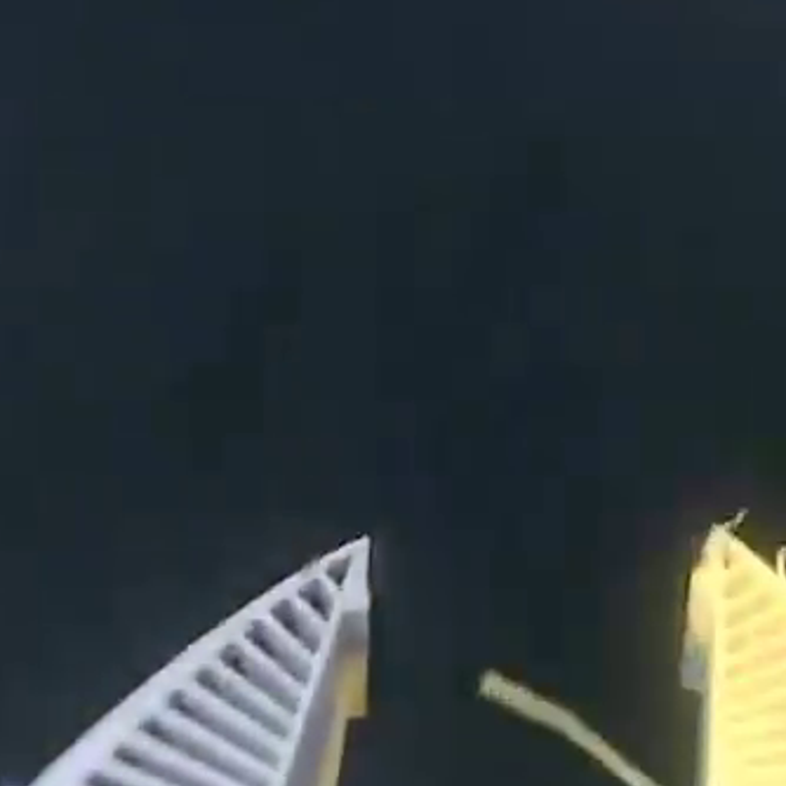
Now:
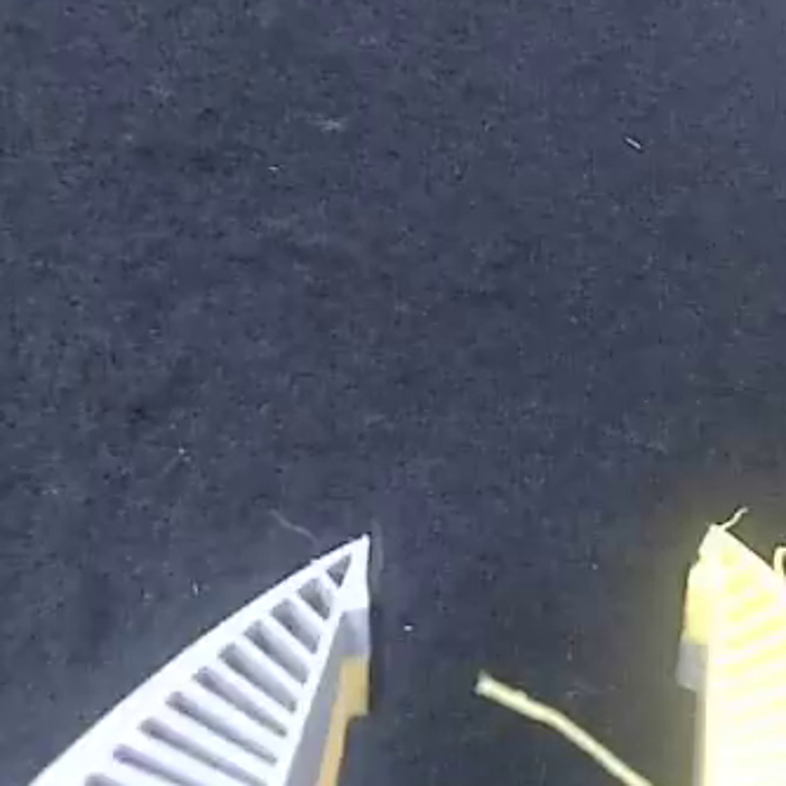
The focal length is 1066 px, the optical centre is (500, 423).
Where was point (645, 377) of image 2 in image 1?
[565, 540]
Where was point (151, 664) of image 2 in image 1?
out of view
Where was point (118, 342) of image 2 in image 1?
[191, 571]
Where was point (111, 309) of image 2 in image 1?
[183, 547]
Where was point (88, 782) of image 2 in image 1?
on the gripper
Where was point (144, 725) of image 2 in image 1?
on the gripper
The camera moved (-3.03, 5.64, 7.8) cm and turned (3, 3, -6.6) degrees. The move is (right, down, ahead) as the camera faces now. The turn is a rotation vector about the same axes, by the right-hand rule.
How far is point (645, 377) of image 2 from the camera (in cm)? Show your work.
In image 1: (565, 540)
Lens distortion: small
Corrected for the turn = (565, 540) rotated by (-3, -3, 6.6) degrees = (492, 600)
Disparity in y = 600 - 377 = 223 px
Pixels from centre = 600 - 423 = 177 px
Depth = (focal length * move down - pixels from centre * move ahead) / disparity = (1066 * 5.64 - 177 * 7.8) / 223 = (6012.24 - 1380.6) / 223 = 4631.64 / 223 = 20.8 cm
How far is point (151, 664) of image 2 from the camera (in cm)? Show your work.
In image 1: out of view, so can't triangulate
Estimated depth ≈ 16.6 cm
